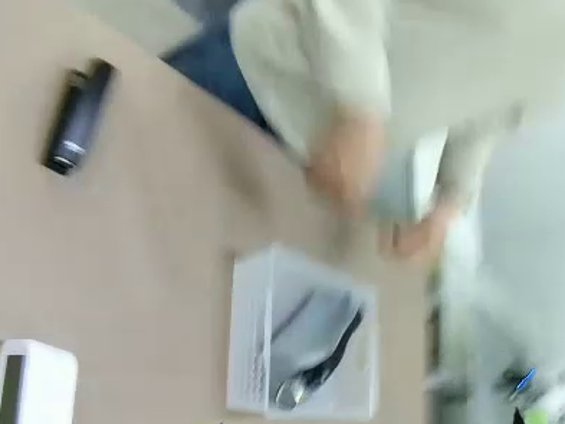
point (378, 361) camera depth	38.9 inches
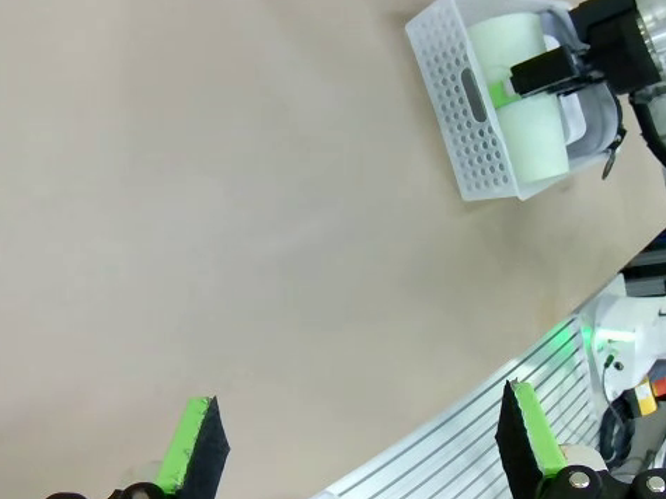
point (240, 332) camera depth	14.1 inches
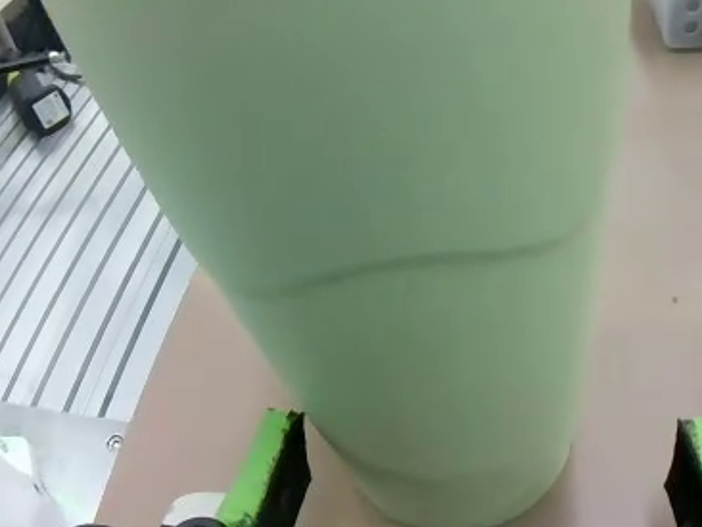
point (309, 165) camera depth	3.0 inches
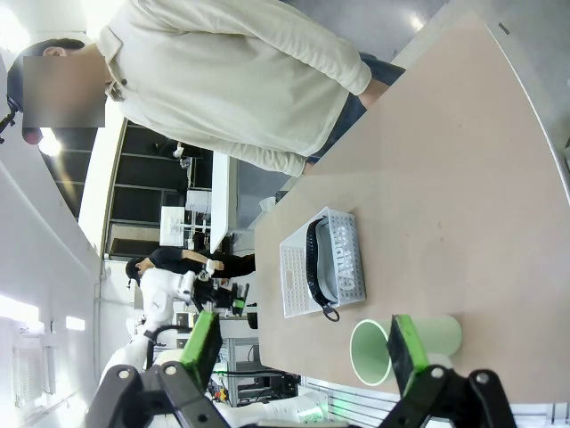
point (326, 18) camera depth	99.7 inches
